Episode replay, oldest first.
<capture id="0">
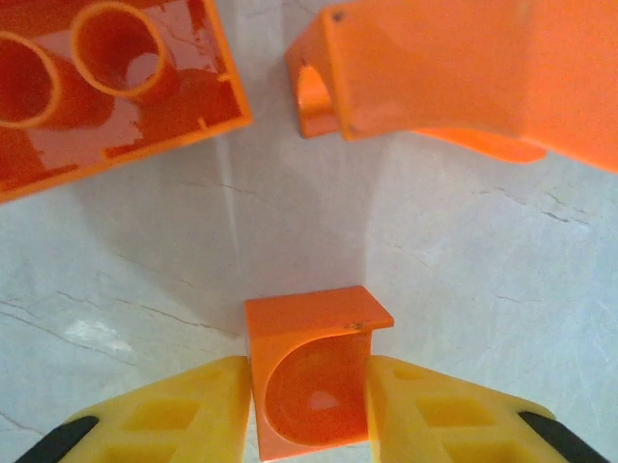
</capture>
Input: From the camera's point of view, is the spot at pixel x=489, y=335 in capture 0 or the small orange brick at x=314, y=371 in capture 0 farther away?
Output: the spot at pixel x=489, y=335 in capture 0
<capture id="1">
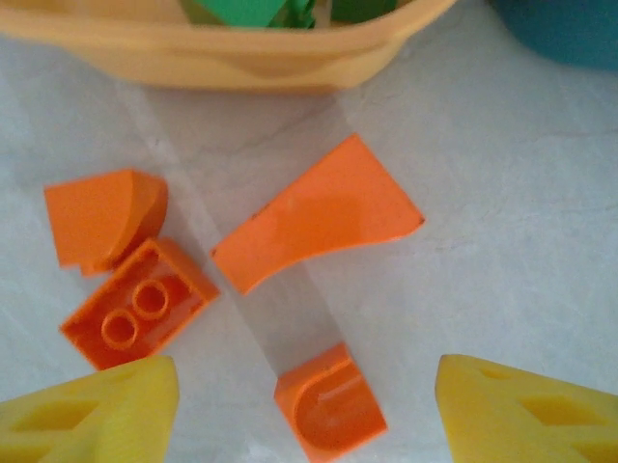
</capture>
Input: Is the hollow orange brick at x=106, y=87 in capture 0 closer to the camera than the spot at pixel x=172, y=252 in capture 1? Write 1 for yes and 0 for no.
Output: 1
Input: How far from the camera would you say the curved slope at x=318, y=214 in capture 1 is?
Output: 0.125 meters
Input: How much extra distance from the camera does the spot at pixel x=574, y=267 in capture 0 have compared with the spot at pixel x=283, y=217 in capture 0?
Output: 0.024 meters
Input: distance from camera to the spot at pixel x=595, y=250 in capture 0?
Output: 0.115 meters
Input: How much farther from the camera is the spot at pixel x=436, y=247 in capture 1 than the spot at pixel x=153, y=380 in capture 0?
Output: 0.061 meters
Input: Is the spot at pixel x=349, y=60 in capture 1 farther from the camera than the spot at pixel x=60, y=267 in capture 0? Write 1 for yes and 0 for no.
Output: 1
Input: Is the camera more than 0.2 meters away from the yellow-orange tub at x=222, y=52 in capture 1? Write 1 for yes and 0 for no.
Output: 0
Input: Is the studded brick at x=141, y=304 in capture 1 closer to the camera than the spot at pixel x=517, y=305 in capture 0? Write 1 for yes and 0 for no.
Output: 0
